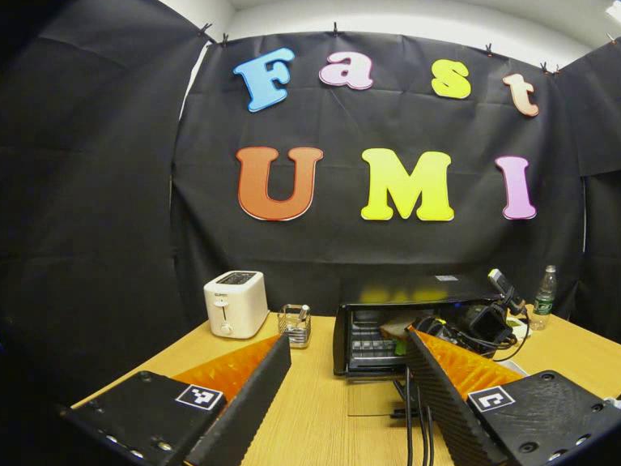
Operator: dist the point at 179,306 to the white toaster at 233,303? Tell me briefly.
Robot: Around 463 mm, point to point.
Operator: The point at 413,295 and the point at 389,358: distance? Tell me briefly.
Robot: 151 mm or so.
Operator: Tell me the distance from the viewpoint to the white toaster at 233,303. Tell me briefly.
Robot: Roughly 551 mm.
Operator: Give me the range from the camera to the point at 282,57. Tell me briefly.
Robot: 833 mm from the camera.
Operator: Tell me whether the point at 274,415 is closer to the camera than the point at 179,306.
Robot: Yes.
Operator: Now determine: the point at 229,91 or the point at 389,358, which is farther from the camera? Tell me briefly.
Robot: The point at 229,91 is the farther one.
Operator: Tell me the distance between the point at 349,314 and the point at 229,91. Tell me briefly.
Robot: It comes to 977 mm.
